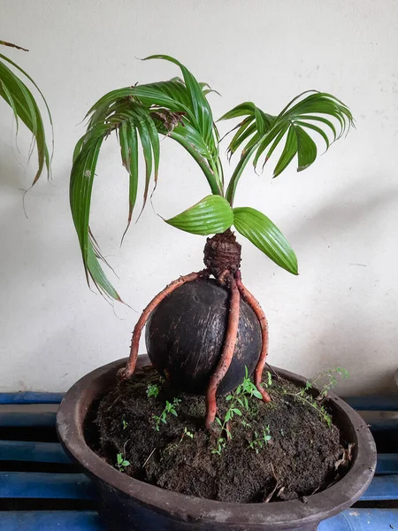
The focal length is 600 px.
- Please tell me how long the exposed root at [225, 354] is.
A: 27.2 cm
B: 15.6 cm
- B
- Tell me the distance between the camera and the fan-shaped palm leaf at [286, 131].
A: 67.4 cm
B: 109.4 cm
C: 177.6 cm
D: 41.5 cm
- A
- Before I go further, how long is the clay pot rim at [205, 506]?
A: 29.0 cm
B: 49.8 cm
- A
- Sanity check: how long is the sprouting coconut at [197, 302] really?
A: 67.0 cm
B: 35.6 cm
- B
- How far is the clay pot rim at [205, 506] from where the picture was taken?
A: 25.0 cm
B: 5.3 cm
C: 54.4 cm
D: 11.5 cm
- C
